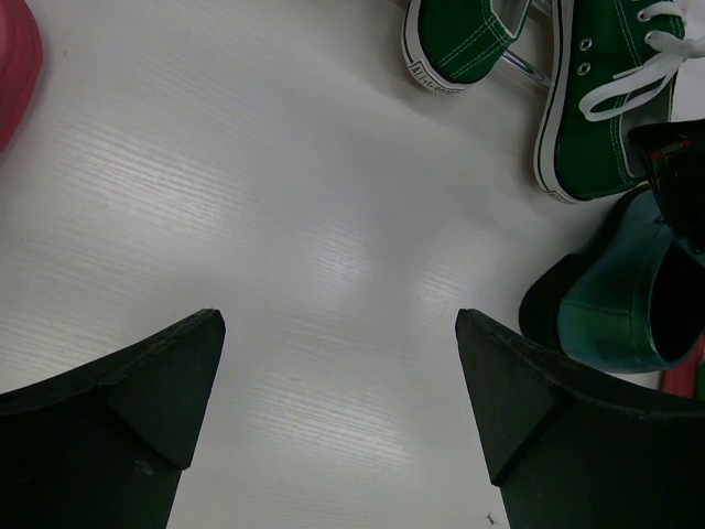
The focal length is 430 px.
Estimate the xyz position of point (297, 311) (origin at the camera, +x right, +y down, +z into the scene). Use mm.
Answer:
(-41, 29, 307)

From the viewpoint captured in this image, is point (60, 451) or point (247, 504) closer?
point (60, 451)

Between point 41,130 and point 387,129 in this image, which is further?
point 387,129

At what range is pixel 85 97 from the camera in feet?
0.832

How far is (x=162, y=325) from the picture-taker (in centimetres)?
27.5

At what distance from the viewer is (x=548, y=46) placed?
1.225ft

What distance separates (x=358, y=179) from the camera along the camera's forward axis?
0.318 meters

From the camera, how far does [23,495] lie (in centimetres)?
6.4

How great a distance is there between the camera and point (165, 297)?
0.275 metres

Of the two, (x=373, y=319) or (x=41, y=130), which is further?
(x=373, y=319)

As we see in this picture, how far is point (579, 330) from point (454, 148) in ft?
0.565

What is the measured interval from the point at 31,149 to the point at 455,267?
0.972 feet

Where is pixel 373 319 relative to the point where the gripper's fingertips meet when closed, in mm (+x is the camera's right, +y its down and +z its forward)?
(20, 20, 179)

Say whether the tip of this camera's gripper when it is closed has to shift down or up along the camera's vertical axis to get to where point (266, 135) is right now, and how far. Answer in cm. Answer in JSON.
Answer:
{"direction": "up", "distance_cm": 10.9}

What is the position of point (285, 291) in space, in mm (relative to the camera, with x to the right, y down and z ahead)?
(-49, 14, 303)

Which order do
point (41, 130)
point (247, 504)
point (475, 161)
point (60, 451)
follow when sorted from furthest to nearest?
point (475, 161) → point (247, 504) → point (41, 130) → point (60, 451)

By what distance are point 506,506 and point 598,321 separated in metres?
0.257

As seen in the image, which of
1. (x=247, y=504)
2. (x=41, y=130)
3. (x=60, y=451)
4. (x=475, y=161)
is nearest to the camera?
(x=60, y=451)

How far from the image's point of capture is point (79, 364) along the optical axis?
259mm

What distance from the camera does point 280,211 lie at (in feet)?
0.980

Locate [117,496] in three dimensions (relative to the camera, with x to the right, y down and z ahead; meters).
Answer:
(-0.048, 0.045, 0.085)

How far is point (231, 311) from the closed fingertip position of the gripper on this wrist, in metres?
0.161

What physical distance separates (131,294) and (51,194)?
73mm

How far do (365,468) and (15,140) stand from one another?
1.037 ft

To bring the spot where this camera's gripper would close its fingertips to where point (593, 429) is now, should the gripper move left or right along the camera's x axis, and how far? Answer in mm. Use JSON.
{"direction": "right", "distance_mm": 43}

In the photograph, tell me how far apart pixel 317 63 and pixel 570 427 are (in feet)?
0.967

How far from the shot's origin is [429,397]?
1.146ft
